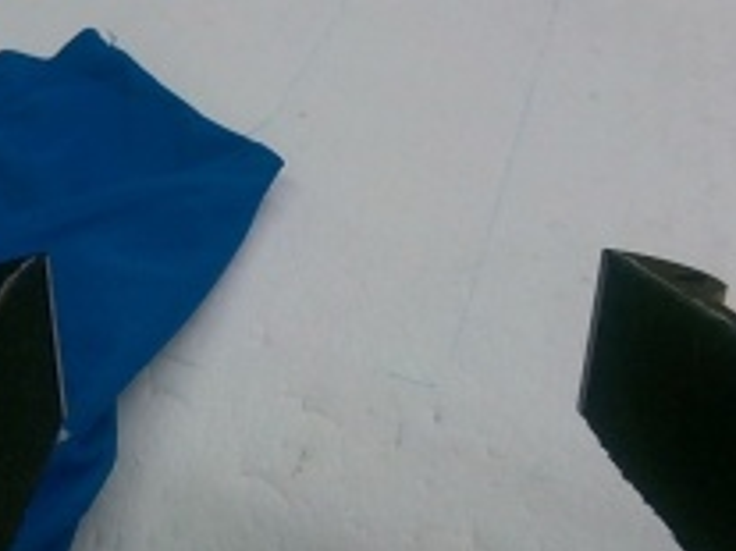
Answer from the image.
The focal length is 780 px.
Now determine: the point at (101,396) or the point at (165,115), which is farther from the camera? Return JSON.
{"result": "point at (165,115)"}
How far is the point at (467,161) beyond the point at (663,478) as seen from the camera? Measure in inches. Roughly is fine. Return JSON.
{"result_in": 5}
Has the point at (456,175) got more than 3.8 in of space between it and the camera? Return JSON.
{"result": true}
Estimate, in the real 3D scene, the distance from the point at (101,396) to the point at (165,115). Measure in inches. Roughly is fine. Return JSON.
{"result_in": 4}
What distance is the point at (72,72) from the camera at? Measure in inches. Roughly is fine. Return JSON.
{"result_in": 9}
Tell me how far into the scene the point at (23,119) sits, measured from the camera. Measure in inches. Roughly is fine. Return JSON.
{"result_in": 9}
